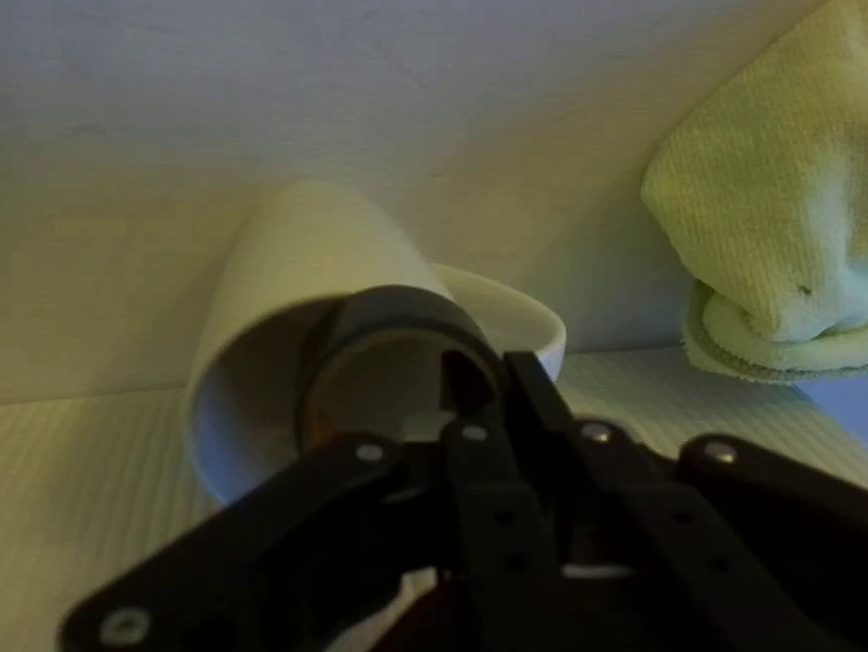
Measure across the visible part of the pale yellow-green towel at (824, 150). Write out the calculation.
Physical size ≈ 12.8 cm
Edge pixels: (824, 4), (824, 374)
Apparent size = 374 - 4 = 370 px
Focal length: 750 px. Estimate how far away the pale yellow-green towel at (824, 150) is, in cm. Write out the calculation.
Distance = focal length · physical size / apparent size = 750 · 12.8 / 370 = 25.9 cm
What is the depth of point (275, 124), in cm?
26.1
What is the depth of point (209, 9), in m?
0.24
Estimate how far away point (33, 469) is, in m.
0.27
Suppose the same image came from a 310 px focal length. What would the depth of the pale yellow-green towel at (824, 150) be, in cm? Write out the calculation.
Distance = focal length · physical size / apparent size = 310 · 12.8 / 370 = 10.7 cm
